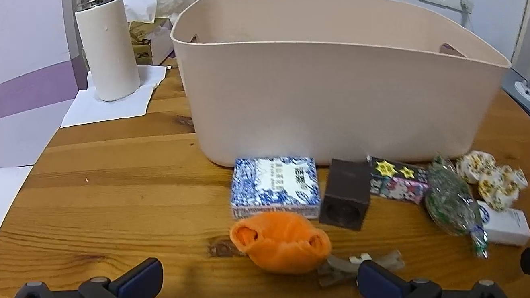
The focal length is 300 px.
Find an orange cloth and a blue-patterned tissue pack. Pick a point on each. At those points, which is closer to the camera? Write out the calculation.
Orange cloth: pixel (279, 240), depth ≈ 18.7 cm
Blue-patterned tissue pack: pixel (279, 182), depth ≈ 22.0 cm
Depths: 18.7 < 22.0
Answer: orange cloth
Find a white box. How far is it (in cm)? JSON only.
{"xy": [507, 228], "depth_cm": 19.1}
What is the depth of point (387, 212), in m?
0.227
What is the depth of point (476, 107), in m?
0.204
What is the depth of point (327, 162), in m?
0.246
